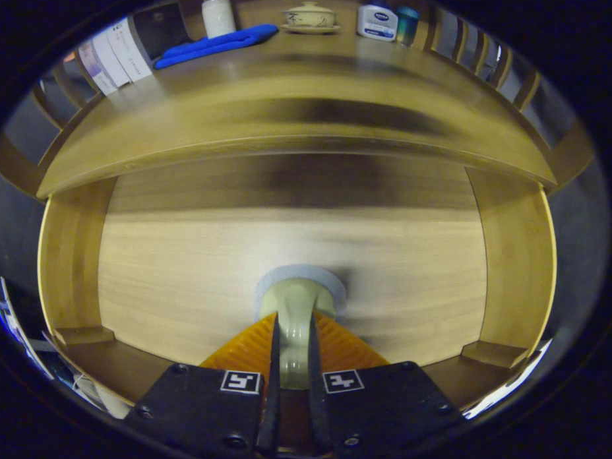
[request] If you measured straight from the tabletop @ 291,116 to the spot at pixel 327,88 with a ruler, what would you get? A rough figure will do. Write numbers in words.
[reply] four centimetres
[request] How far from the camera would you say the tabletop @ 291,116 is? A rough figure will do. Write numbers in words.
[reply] nine centimetres
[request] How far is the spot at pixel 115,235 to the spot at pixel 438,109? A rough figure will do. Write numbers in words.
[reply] thirty-seven centimetres
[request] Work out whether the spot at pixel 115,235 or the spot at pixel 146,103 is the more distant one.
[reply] the spot at pixel 115,235
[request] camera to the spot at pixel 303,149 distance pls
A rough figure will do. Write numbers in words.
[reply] nine centimetres
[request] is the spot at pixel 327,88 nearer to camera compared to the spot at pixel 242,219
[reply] yes
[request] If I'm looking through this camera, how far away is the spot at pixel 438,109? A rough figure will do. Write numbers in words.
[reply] ten centimetres
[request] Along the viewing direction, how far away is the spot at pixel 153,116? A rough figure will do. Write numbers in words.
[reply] ten centimetres
